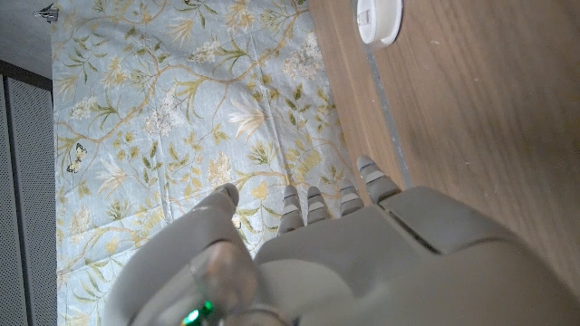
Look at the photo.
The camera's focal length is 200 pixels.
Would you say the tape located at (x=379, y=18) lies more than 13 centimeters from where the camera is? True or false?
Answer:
true
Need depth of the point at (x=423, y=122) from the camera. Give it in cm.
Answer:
Its depth is about 18.2 centimeters.
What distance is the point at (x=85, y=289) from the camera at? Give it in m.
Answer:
Approximately 0.526 meters.
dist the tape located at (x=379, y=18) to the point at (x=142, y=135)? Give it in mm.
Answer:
638 millimeters or so.
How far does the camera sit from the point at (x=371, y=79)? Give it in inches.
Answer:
10.4 inches or so.
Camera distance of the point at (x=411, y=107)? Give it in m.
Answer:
Estimated at 0.193 meters.
